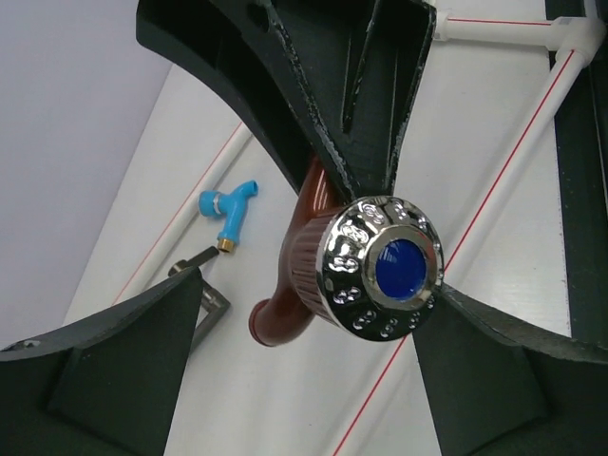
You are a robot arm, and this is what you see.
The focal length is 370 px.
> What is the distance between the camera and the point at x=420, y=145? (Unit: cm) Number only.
45.3
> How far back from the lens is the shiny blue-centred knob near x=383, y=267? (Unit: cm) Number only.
9.3
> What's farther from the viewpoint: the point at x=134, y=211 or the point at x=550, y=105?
point at x=134, y=211
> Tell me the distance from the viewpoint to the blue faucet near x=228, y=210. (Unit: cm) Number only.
52.5
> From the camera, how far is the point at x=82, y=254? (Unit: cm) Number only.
65.9
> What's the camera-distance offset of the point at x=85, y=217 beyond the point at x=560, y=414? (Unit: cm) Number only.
60.5
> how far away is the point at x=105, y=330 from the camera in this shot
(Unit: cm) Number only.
8.6
